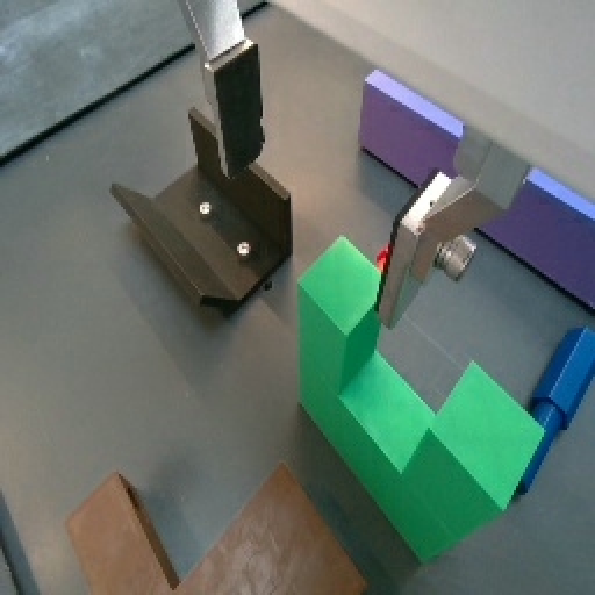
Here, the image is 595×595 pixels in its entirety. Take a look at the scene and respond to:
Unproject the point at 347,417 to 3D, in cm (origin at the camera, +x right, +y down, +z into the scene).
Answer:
(3.0, 4.7, 18.9)

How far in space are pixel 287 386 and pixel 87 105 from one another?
1.088 feet

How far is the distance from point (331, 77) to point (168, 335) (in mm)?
288

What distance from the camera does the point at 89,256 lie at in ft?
0.995

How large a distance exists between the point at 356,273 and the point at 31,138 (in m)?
0.376

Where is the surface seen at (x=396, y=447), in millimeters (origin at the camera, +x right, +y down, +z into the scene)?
(51, 54, 174)

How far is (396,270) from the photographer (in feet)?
0.407

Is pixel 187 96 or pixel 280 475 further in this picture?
pixel 187 96

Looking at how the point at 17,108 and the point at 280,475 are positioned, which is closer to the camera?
the point at 280,475

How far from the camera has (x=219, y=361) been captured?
25.7cm

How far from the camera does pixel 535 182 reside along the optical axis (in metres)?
0.252

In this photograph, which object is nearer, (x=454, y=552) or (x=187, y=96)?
(x=454, y=552)

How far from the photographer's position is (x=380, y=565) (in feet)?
0.652

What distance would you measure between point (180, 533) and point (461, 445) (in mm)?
162

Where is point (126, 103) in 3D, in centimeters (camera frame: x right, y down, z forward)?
(-18.3, -16.2, 40.0)

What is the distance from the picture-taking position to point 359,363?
18.4 centimetres

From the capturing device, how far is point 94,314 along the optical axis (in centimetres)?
27.7

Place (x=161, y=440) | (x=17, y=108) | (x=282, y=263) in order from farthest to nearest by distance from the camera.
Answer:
(x=17, y=108)
(x=282, y=263)
(x=161, y=440)

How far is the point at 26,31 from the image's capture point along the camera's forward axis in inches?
14.35

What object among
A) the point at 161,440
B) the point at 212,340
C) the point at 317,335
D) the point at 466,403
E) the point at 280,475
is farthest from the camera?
the point at 212,340

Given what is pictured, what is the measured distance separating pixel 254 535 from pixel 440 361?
15.3cm

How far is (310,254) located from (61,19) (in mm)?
332

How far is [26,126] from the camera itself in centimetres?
36.5
